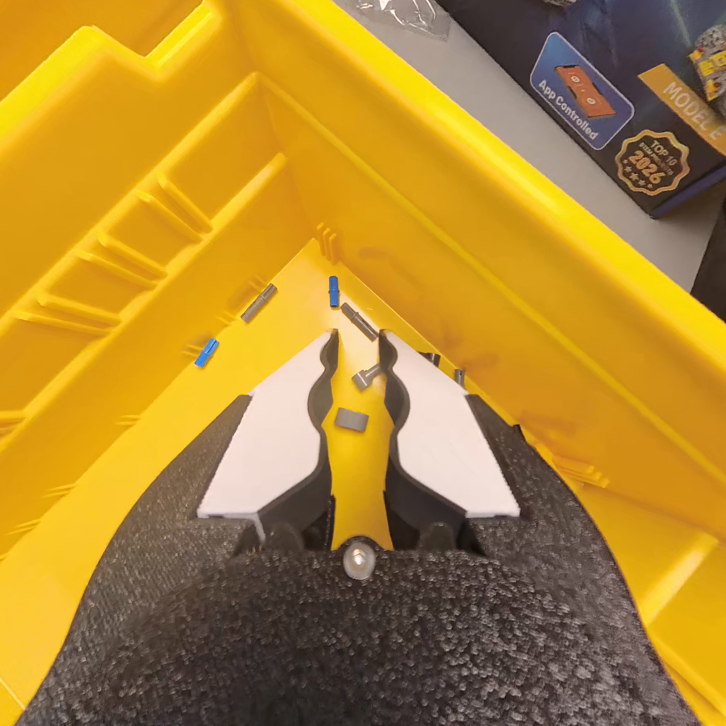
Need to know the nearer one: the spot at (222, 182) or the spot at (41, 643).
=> spot at (222, 182)
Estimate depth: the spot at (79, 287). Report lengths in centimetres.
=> 9.0
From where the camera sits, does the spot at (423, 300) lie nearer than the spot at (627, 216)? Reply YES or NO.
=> YES
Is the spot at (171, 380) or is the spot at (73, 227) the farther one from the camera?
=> spot at (171, 380)
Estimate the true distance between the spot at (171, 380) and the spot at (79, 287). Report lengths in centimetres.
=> 7.1
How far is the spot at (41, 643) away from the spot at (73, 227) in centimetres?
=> 19.8
